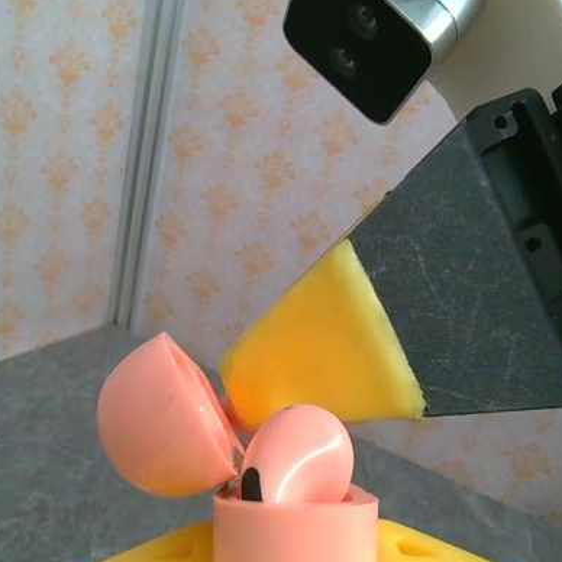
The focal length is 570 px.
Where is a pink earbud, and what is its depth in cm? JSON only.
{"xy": [300, 454], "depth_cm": 7.3}
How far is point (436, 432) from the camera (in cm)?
74.4
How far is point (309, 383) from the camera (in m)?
0.109
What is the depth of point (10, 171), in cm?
64.2
